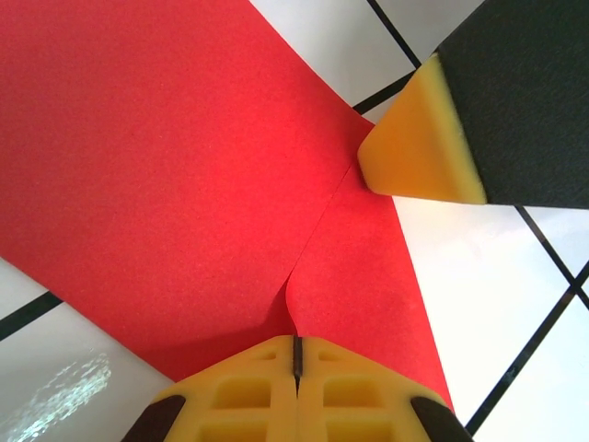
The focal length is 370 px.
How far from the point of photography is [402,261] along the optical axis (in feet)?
0.375

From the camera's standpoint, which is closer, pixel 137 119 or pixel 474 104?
pixel 474 104

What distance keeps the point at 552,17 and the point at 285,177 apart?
69 mm

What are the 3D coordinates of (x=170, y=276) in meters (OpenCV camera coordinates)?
(-0.031, 0.013, 0.092)

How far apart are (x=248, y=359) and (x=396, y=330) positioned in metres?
0.050

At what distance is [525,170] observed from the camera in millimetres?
72

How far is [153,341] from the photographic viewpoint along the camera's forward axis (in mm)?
87

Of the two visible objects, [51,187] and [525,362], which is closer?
[51,187]

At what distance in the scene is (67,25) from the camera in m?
0.098

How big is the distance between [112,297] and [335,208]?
6.5cm

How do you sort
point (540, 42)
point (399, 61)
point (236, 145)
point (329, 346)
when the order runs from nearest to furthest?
point (540, 42), point (329, 346), point (236, 145), point (399, 61)

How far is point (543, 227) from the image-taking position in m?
0.139

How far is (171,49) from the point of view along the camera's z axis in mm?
106

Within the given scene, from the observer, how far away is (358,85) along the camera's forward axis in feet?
0.412

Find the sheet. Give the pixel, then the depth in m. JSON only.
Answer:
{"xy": [166, 166], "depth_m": 0.098}

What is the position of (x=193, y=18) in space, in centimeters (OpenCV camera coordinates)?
(-3.0, -6.2, 11.0)

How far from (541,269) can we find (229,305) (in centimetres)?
11.6

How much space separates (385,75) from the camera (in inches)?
5.14
